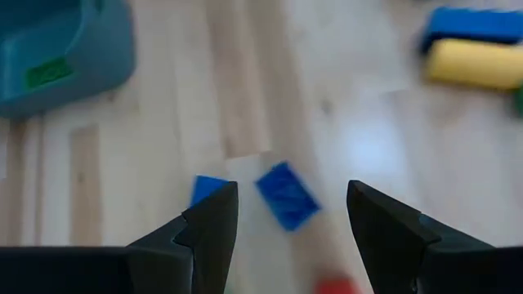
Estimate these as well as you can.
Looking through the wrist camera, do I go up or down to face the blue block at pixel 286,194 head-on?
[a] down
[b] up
a

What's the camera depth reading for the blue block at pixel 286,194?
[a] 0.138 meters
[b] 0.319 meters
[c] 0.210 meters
c

